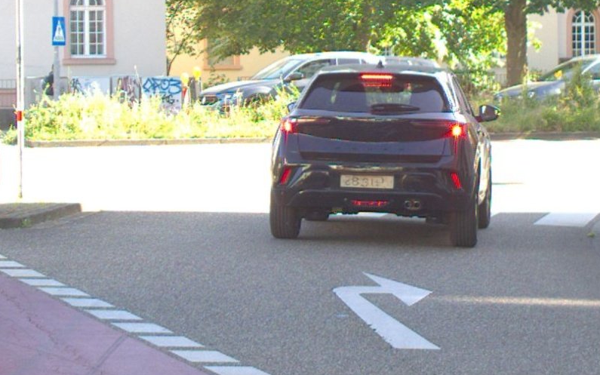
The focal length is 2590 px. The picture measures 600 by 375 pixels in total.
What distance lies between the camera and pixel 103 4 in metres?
75.0

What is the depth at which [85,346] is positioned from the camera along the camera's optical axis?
1383 centimetres

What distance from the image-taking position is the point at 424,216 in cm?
2189

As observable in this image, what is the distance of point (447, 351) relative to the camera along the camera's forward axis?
14.2 m

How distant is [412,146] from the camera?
69.3 feet

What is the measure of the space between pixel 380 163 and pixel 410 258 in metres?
0.87

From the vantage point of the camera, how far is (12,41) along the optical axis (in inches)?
2918

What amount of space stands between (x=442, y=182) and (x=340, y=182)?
0.84 metres

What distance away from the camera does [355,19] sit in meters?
75.2

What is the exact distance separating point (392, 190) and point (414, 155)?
0.40m

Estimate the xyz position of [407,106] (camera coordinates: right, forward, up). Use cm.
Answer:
(89, 2135, 66)

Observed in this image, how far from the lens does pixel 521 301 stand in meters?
17.4

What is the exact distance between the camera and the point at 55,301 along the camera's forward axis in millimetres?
16124

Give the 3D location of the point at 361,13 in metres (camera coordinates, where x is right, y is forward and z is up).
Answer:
(1.79, 75.18, 5.05)

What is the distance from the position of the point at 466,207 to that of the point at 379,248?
846mm

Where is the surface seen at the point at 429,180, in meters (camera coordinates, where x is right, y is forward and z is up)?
(1.06, 21.26, 0.06)
